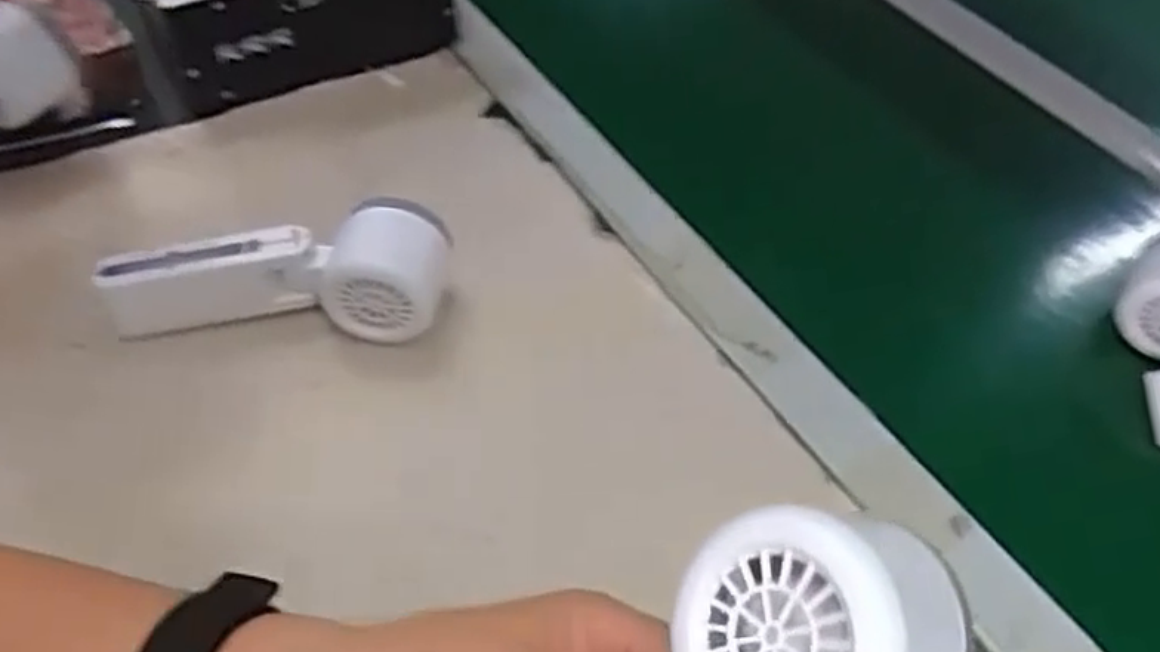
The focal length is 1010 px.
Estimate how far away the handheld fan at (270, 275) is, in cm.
50.0
